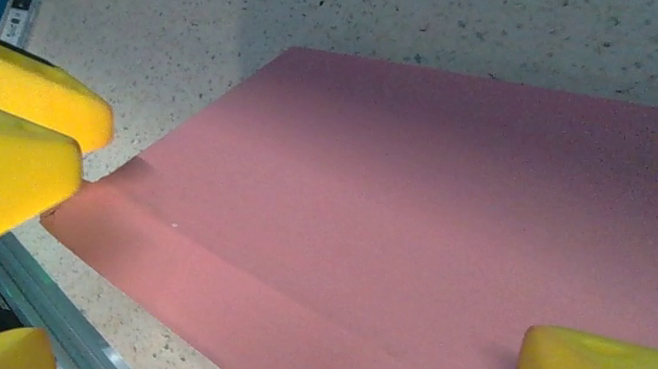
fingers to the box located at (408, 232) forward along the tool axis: 5.1 cm
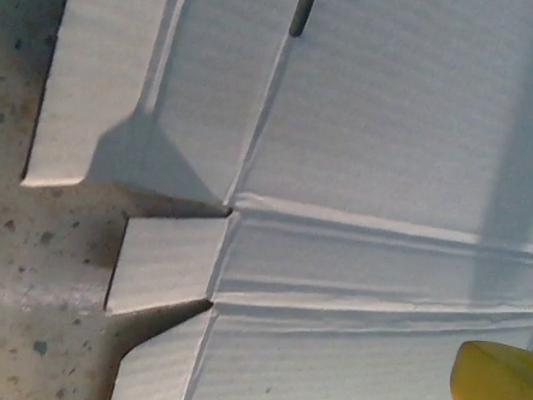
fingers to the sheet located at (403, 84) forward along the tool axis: 6.7 cm
